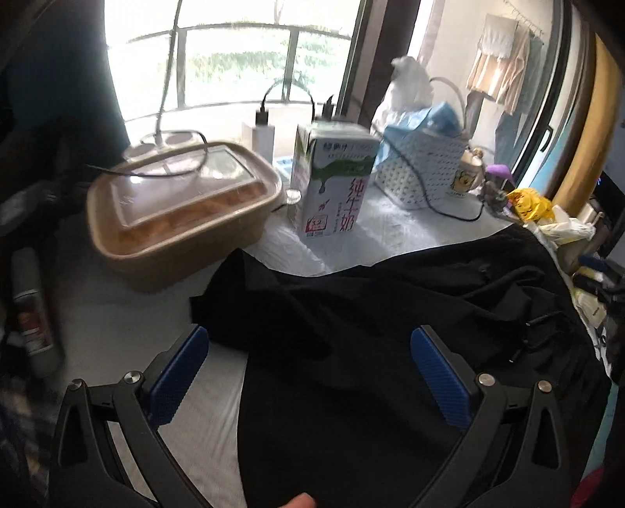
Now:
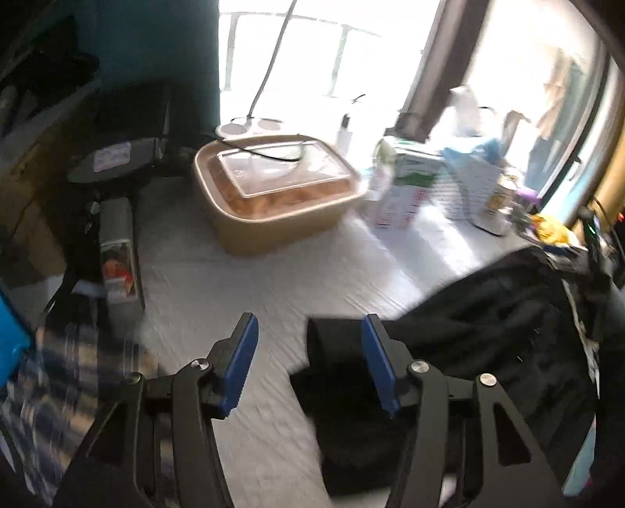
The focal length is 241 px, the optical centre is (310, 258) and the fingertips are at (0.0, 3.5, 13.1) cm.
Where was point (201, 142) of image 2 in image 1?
[92, 174]
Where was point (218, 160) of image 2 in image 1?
[110, 189]
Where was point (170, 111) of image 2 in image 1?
[67, 146]
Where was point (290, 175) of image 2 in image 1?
[187, 190]
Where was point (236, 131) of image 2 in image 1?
[141, 152]
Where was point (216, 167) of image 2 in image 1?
[109, 196]
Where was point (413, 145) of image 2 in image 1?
[342, 128]
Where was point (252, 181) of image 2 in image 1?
[140, 206]
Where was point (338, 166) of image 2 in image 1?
[249, 168]
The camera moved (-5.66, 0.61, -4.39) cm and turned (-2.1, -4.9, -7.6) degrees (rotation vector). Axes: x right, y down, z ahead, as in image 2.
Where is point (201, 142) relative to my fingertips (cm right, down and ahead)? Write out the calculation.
Same point in image 1: (92, 174)
Lens distortion: too large to triangulate
Depth by eye: about 21.4 cm
Right of the camera: about -11.5 cm
Down from the camera: about -12.3 cm
From the fingertips = (right, down, depth) - fingertips = (-11.5, -12.3, 21.4) - (0.0, 3.5, 13.1) = (-11.5, -15.8, 8.3) cm
If I closed now, would that point be between the fingertips? no
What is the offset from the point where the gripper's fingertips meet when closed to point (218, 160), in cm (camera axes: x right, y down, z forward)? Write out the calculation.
Same point in image 1: (110, 189)
Lens distortion: too large to triangulate
Depth by eye: about 19.9 cm
Right of the camera: about -8.5 cm
Down from the camera: about -9.1 cm
From the fingertips = (right, down, depth) - fingertips = (-8.5, -9.1, 19.9) - (0.0, 3.5, 13.1) = (-8.5, -12.6, 6.8) cm
If I closed now, would that point be between the fingertips? no
